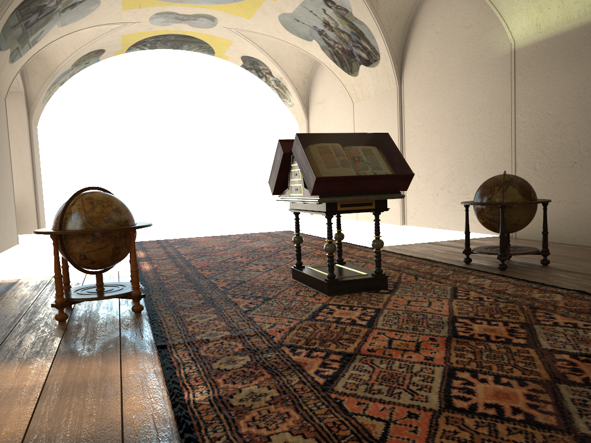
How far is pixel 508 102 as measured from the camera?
11.3 meters

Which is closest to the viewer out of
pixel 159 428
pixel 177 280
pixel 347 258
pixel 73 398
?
pixel 159 428

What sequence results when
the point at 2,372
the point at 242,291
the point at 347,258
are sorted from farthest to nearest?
the point at 347,258 > the point at 242,291 > the point at 2,372

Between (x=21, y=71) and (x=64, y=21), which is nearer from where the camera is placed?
(x=64, y=21)

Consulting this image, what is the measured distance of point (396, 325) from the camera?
4707 millimetres

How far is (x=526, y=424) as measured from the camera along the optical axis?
2709mm

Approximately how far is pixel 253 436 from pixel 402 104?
14.0 meters

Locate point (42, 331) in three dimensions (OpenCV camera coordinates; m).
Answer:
(-2.54, 1.01, 5.14)

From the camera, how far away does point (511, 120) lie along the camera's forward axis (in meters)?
11.2

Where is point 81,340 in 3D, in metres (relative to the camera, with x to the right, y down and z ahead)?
(-2.00, 1.01, 4.77)

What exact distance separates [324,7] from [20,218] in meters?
13.2

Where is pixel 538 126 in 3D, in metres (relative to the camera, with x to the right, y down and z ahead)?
(4.96, -2.16, 10.43)

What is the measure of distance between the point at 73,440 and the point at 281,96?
22.0 meters

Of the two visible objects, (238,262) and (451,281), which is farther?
(238,262)

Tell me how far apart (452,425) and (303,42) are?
17049mm

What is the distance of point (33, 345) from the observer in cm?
469

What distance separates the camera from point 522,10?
1038 cm

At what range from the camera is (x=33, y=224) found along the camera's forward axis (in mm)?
19098

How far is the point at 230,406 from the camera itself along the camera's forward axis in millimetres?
3103

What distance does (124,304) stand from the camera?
20.4 ft

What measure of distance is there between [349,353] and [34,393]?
7.42 ft

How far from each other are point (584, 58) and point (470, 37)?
3.52 metres
